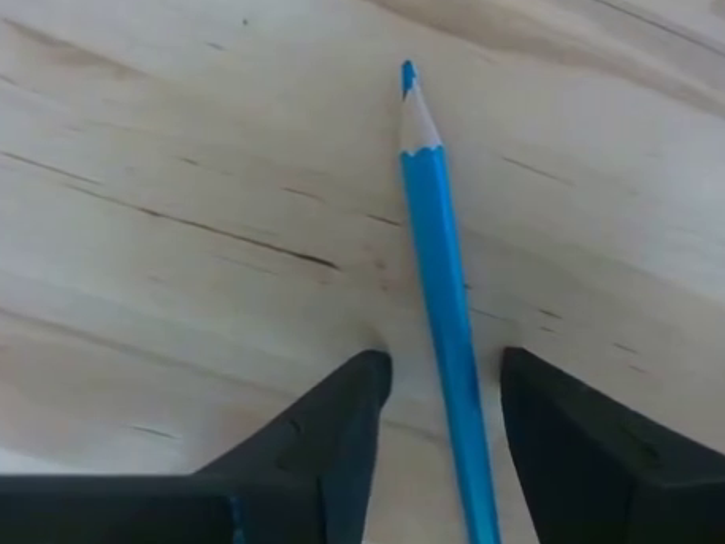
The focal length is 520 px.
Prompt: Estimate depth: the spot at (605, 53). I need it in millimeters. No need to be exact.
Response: 77

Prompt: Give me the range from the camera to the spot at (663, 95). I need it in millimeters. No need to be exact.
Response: 79

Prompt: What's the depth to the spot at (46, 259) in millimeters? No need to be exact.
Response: 91

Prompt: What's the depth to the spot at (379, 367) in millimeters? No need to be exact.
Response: 95

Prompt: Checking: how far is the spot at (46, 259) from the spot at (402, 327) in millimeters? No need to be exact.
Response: 64

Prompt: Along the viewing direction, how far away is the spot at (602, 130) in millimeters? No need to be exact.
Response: 81

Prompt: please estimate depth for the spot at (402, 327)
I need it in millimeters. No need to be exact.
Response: 96

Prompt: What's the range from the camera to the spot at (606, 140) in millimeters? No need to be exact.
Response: 82

